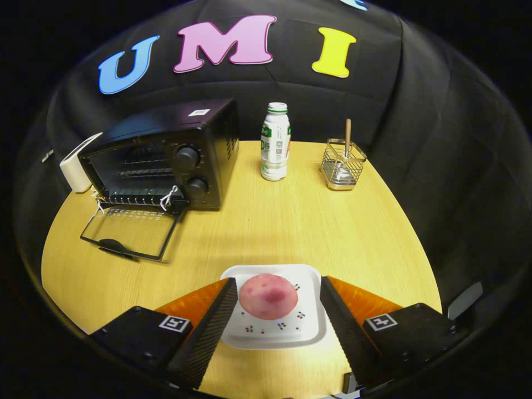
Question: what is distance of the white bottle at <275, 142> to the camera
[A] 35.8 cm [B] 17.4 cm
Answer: [A]

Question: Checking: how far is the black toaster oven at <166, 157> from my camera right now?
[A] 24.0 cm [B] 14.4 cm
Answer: [A]

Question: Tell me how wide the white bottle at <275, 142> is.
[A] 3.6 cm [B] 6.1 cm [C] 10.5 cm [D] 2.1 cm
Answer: [B]

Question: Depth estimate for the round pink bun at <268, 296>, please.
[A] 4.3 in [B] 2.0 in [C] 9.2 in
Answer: [C]

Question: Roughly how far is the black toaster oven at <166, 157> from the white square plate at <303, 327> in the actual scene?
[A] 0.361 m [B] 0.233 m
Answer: [A]

